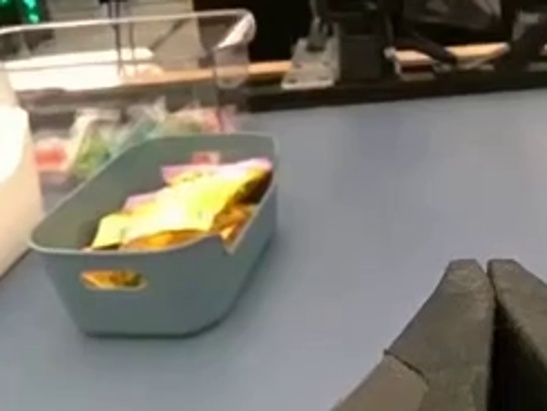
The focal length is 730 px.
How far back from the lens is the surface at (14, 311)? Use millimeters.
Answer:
Roughly 456 millimeters.
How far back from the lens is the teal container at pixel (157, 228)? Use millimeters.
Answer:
Roughly 412 millimeters.
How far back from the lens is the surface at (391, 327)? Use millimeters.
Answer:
Roughly 375 millimeters.
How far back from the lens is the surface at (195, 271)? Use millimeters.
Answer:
Roughly 383 millimeters.
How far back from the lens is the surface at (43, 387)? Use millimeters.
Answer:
Roughly 386 millimeters.
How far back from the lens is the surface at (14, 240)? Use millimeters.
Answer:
Roughly 510 millimeters.
